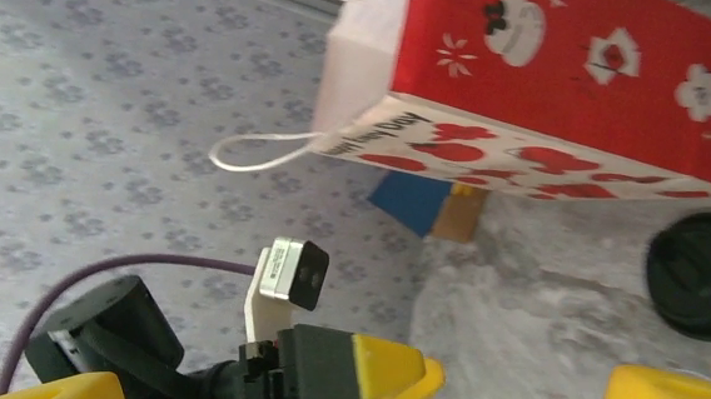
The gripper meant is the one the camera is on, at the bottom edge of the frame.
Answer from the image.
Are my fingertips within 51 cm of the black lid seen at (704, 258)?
yes
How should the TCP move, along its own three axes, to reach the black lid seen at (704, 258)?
right: 23.6 cm, down: 10.0 cm and forward: 21.6 cm
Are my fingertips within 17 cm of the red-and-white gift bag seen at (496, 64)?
no
